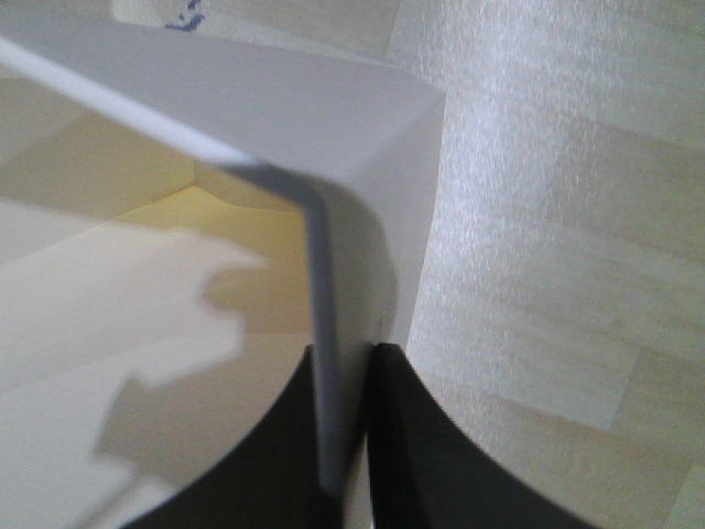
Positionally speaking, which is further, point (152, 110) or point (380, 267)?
point (380, 267)

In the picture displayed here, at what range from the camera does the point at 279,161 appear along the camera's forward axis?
71mm

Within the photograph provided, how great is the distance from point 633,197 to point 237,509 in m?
0.743

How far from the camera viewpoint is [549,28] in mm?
685

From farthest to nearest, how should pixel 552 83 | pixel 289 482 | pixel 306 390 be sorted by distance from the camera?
1. pixel 552 83
2. pixel 306 390
3. pixel 289 482

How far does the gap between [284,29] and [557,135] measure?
1.236 feet

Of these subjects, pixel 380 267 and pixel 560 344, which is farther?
pixel 560 344

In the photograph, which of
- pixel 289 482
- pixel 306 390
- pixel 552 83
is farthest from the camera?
pixel 552 83

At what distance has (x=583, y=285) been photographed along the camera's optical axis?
2.344 ft

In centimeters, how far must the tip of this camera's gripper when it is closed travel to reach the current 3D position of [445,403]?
66.7

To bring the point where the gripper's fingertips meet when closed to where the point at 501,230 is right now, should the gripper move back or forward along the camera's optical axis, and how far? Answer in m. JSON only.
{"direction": "forward", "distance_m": 0.598}

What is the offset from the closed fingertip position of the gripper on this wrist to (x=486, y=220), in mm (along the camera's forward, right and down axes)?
(599, 176, -61)

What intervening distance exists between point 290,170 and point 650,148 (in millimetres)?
739

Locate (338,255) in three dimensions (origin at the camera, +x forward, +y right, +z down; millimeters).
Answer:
(75, -2, 1)

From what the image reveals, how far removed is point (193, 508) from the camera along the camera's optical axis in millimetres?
63

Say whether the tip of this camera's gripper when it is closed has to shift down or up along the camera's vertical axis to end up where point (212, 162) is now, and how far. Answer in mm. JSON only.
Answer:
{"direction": "up", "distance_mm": 40}

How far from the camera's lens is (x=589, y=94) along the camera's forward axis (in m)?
0.694

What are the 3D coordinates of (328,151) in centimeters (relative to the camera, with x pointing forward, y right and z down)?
(8.4, -0.4, -1.4)

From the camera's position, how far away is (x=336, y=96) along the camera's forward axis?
131 millimetres

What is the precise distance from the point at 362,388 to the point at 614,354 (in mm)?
714

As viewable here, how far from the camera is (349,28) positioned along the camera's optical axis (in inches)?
27.99

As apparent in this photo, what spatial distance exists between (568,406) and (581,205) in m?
0.268

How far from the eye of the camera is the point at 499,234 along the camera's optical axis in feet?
2.358

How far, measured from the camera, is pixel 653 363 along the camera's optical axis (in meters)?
0.716

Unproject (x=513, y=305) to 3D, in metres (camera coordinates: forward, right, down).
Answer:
(0.727, 0.214, 0.082)

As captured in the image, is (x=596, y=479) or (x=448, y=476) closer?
(x=448, y=476)

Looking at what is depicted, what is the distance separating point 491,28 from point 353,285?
68.9cm
